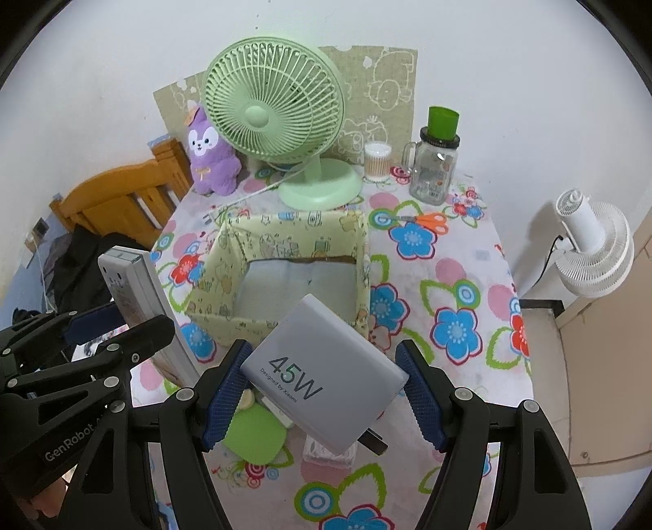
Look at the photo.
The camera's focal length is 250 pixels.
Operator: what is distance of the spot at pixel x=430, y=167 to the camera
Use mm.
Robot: It's 377 millimeters away.
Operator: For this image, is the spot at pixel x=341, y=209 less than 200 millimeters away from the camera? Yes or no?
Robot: no
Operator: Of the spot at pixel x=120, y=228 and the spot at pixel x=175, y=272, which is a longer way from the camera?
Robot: That's the spot at pixel x=120, y=228.
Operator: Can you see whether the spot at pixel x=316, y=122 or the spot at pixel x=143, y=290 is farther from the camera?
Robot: The spot at pixel x=316, y=122 is deeper.
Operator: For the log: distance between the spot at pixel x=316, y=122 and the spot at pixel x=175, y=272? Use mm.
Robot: My estimate is 355 millimeters.
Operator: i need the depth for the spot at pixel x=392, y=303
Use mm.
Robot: 338 millimeters, roughly.
